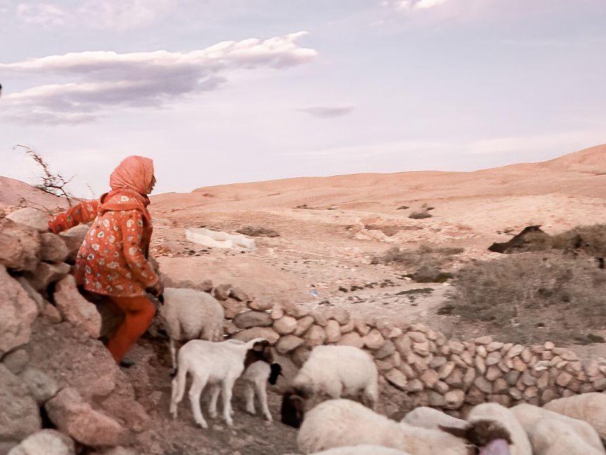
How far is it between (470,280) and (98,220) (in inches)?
295

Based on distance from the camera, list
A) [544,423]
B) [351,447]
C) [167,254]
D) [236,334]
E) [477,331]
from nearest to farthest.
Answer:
[351,447], [544,423], [236,334], [477,331], [167,254]

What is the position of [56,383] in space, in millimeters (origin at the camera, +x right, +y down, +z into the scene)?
(-1669, 1062, 4733)

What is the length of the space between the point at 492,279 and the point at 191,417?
694 centimetres

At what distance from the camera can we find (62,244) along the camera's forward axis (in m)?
5.57

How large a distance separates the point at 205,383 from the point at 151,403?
556 mm

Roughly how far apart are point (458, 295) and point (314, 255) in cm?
768

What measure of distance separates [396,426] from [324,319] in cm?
266

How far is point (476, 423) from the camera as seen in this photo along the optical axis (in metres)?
4.96

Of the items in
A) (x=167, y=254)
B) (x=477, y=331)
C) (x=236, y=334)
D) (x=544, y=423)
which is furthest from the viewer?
(x=167, y=254)

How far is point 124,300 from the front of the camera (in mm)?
5806

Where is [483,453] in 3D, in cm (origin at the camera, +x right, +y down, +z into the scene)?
(106, 137, 463)

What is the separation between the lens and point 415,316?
441 inches

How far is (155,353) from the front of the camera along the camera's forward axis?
6.59 meters

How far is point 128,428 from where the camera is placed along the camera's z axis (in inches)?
207

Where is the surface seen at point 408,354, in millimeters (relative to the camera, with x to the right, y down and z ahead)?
(1086, 1370, 8089)

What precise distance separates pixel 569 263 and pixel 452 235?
39.7ft

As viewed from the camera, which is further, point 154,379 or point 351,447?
point 154,379

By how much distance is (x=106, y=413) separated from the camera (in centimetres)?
510

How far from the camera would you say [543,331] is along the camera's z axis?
10.1m

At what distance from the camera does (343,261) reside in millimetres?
18099

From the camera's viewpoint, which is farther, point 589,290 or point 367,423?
point 589,290
